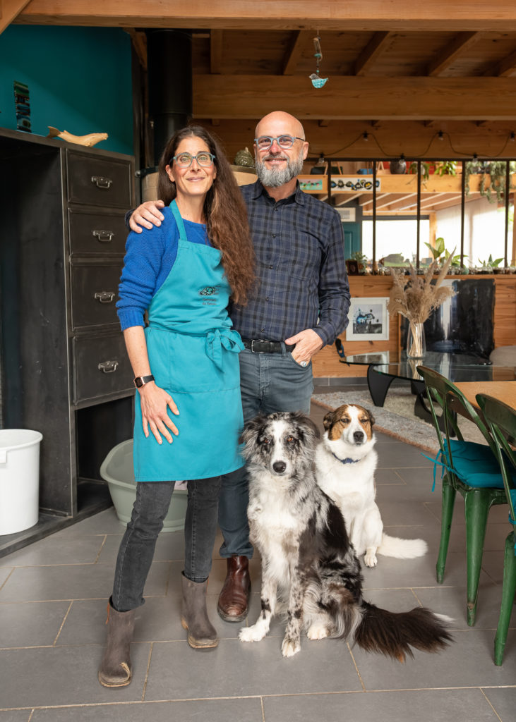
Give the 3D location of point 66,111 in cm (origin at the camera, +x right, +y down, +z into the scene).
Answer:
(-121, -158, 404)

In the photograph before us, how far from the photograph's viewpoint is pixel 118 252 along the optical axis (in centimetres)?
346

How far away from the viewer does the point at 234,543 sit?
251cm

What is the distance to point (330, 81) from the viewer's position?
664 cm

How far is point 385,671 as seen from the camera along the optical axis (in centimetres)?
205

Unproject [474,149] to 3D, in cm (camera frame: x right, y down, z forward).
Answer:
(291, -285, 858)

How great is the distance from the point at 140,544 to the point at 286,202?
4.35 ft

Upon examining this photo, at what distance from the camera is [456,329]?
779cm

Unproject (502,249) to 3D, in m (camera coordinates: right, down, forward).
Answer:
(3.35, -1.54, 8.76)

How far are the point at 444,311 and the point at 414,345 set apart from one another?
80.3 inches

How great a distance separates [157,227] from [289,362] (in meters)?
0.72

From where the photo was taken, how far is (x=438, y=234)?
882 centimetres

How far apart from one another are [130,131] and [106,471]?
9.39ft

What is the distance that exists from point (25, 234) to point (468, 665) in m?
2.76

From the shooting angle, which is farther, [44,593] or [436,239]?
[436,239]

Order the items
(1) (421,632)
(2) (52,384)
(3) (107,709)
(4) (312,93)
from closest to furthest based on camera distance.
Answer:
(3) (107,709) → (1) (421,632) → (2) (52,384) → (4) (312,93)

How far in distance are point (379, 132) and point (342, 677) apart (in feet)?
25.4

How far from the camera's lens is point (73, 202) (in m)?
3.19

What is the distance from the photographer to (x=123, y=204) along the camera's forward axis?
3.49 meters

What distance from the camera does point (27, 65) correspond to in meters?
3.68

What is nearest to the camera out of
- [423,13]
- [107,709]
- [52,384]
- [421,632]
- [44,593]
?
[107,709]

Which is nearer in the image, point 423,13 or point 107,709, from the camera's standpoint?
point 107,709

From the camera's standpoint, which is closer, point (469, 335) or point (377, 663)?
point (377, 663)
